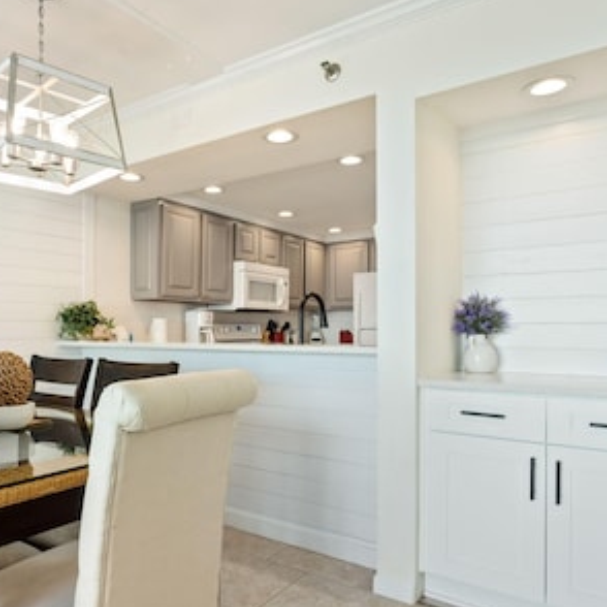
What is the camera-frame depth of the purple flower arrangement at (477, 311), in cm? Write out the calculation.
Opposite edges: (452, 316), (509, 316)
True span parallel to the image plane ≈ 26.2 cm
Apparent span = 509 - 452 = 57 px
Focal length ≈ 550 px
Distance = focal length · true span / apparent span = 550 · 26.2 / 57 = 252.8 cm
